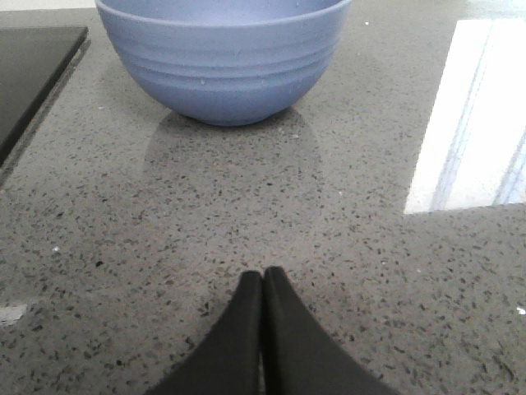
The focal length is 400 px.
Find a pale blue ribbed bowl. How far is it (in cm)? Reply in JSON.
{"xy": [222, 58], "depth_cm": 19.5}
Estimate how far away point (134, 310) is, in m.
0.150
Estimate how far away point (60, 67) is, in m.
0.329
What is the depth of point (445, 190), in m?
0.209
